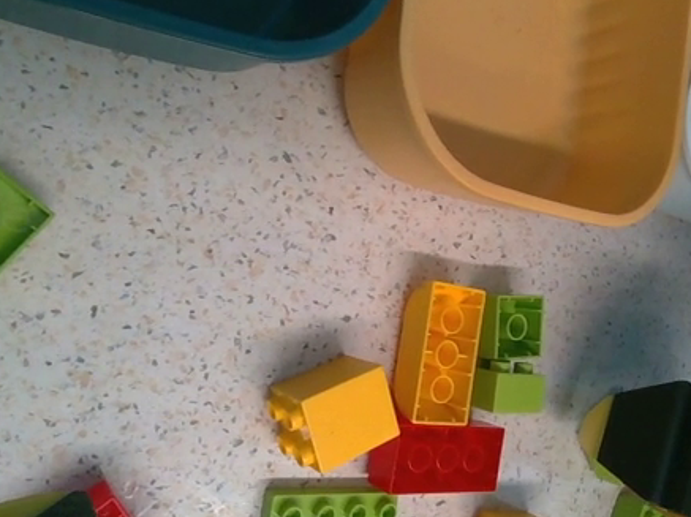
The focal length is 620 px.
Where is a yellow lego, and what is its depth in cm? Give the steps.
Pixel: (332, 411)
Opposite edges: (279, 437), (388, 390)
Span in the image = sqrt((388 - 279)^2 + (437 - 390)^2) = 119 px
Actual span: about 4.9 cm
Distance from the camera = focal length * actual span / span in the image = 620 * 4.9 / 119 = 25.5 cm
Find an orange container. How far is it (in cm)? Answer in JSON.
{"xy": [519, 79], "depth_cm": 31.9}
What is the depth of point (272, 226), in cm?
25.5
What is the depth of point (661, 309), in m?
0.403
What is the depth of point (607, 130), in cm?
32.4
